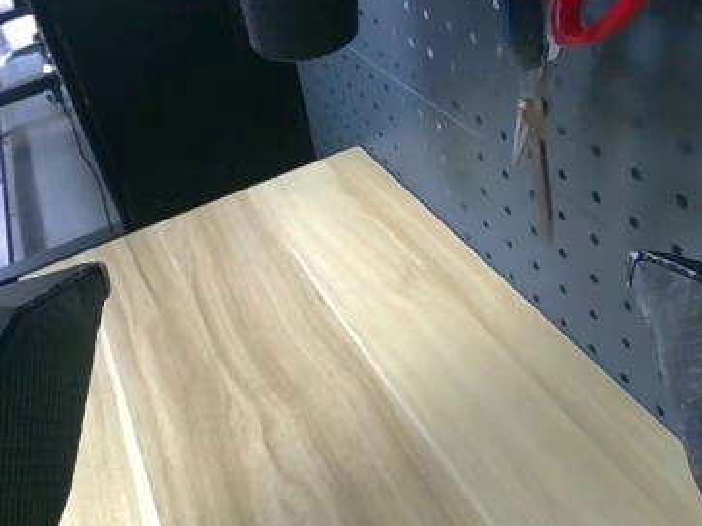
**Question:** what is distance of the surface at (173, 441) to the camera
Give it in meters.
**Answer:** approximately 0.402m

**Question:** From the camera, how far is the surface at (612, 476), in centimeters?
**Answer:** approximately 34.5cm

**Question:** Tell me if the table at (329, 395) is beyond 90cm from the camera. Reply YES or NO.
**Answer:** NO

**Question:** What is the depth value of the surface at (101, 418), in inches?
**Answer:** approximately 16.8in

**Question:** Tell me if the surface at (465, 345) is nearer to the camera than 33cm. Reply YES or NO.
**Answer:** NO

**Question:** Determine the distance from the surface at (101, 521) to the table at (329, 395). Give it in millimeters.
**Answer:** approximately 130mm

